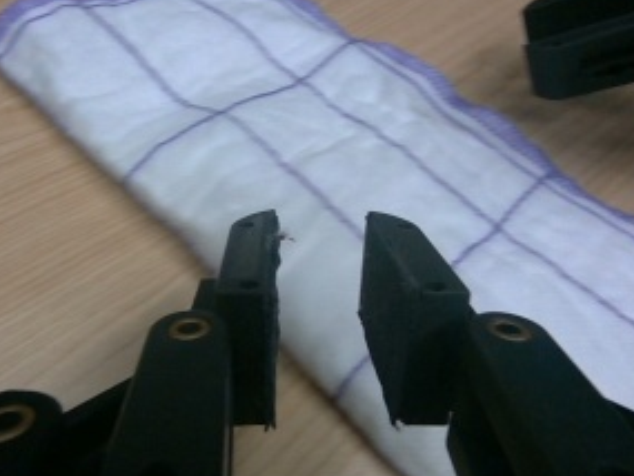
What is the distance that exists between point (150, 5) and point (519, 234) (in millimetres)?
177

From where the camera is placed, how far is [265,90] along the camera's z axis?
18.9 cm

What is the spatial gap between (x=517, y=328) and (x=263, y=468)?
8.1 cm

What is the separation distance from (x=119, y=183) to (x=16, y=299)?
0.048 m

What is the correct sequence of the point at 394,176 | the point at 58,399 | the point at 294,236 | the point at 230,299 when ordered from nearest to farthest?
the point at 230,299 → the point at 58,399 → the point at 294,236 → the point at 394,176

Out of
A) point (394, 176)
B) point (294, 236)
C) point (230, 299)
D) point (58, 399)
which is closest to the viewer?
point (230, 299)

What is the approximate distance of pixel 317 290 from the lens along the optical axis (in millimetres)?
144

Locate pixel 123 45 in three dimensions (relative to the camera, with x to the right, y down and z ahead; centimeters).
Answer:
(-7.7, -7.6, 18.5)

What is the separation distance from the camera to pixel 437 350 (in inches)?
3.05

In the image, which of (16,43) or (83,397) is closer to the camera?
(83,397)

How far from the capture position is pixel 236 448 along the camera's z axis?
0.415 feet

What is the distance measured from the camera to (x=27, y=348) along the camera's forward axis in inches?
5.10

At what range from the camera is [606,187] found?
20.6 cm

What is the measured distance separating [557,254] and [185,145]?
0.438 ft

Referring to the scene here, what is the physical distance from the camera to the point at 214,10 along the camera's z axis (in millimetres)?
209

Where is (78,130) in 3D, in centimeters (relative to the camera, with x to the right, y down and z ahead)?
(-8.3, -3.8, 16.2)

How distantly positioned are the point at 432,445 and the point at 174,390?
9.4 cm

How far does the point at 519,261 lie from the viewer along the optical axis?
0.171m

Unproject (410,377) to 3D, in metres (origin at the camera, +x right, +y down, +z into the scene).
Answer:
(0.015, 0.022, 0.079)

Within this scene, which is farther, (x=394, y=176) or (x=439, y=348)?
(x=394, y=176)

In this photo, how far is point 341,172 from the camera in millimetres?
167

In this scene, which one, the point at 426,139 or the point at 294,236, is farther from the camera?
the point at 426,139

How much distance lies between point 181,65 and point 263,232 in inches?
4.96
